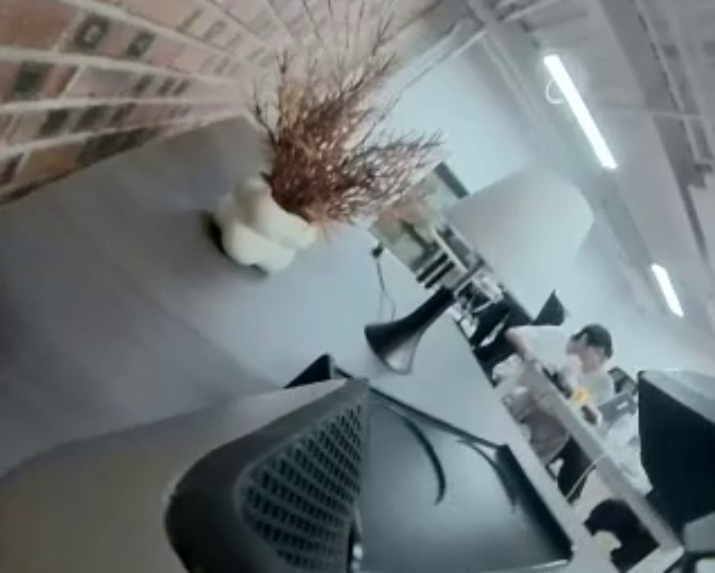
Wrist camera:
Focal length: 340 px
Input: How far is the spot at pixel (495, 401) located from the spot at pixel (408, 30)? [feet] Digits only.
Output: 11.3
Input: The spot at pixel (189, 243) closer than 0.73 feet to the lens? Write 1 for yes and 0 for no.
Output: 0
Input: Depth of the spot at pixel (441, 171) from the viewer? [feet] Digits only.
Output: 11.8
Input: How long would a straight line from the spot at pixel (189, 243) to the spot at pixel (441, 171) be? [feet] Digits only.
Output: 11.9
